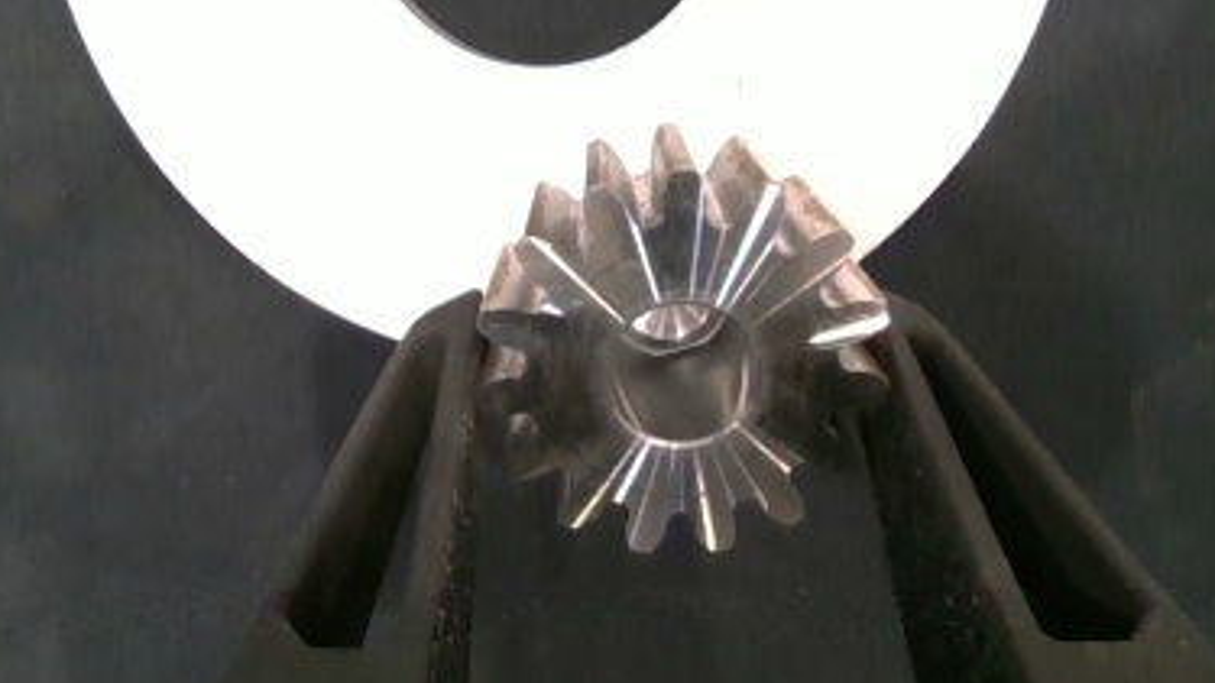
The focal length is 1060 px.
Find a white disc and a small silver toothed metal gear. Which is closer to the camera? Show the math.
White disc: pixel (354, 144), depth ~ 15.2 cm
Small silver toothed metal gear: pixel (678, 322), depth ~ 10.7 cm
Comparison: 10.7 < 15.2
Closer: small silver toothed metal gear
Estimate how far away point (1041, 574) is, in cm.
8.8
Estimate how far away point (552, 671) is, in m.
0.184
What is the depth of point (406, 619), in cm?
7.8
